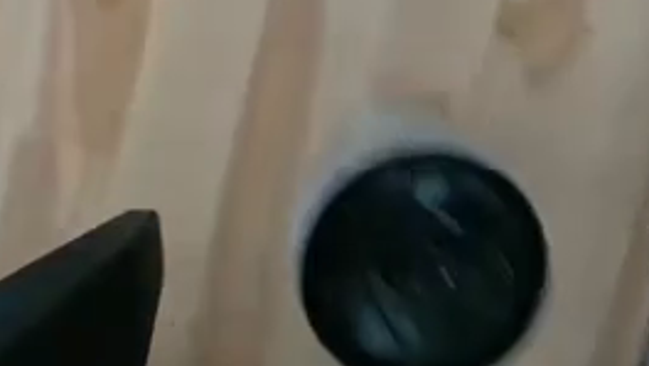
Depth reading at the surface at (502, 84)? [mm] I'd estimate 321 mm.
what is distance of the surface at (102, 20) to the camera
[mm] Close to 318 mm.
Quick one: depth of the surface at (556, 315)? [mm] Roughly 339 mm from the viewpoint.
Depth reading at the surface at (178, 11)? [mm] Roughly 317 mm.
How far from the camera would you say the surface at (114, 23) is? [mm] About 319 mm from the camera.
